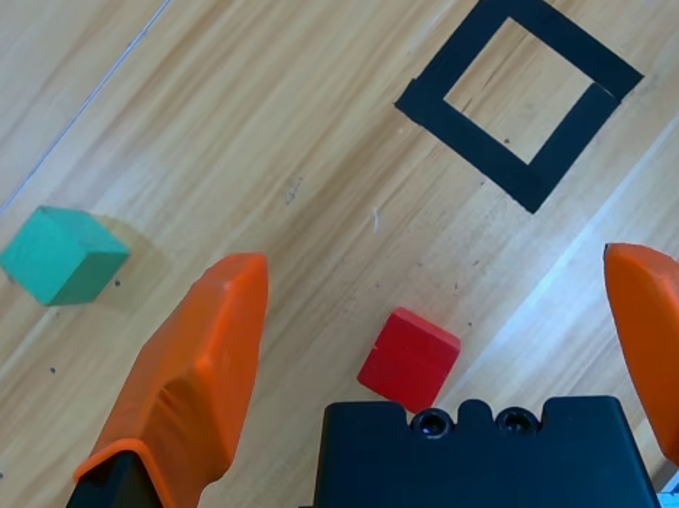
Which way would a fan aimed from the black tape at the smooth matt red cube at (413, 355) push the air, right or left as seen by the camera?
left
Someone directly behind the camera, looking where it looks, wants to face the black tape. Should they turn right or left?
right
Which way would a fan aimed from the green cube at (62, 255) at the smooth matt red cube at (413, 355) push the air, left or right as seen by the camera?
right
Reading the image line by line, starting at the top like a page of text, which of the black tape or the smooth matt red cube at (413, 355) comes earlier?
the black tape
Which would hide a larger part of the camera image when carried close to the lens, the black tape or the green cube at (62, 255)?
the black tape
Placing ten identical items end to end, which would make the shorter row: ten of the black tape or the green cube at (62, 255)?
the green cube
